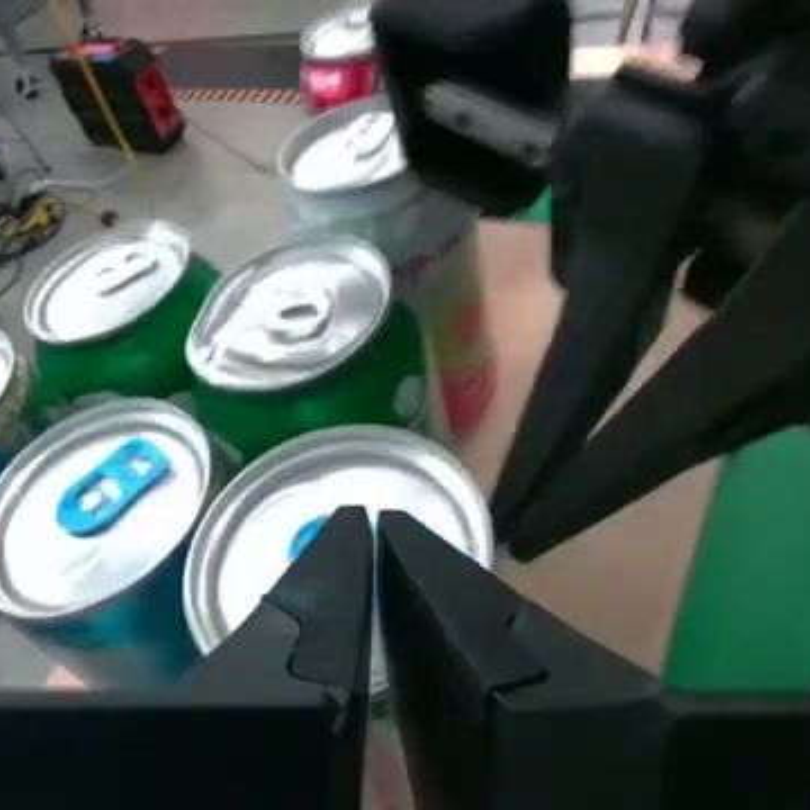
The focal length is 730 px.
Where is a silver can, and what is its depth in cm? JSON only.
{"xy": [102, 496], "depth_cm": 14.1}
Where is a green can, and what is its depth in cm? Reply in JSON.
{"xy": [307, 345], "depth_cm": 17.0}
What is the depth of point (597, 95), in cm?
14.0
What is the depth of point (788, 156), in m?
0.123
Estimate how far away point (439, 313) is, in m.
0.245
